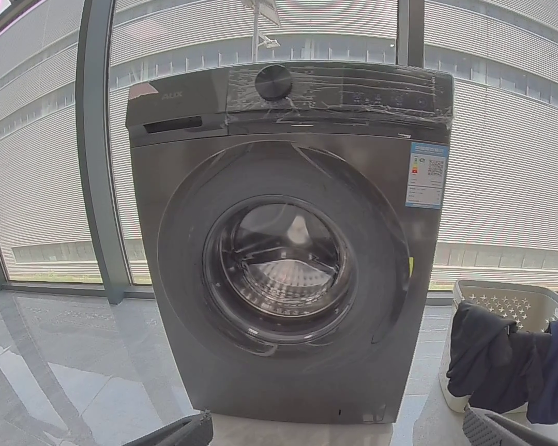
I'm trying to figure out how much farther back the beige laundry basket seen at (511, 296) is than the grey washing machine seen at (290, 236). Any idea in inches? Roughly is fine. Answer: My estimate is 5 inches.
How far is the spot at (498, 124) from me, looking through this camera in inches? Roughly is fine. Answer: About 40 inches.
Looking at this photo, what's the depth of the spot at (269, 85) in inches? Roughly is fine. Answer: I'd estimate 17 inches.
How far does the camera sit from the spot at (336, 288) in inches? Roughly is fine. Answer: It's about 20 inches away.
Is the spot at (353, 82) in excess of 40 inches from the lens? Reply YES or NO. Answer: NO.
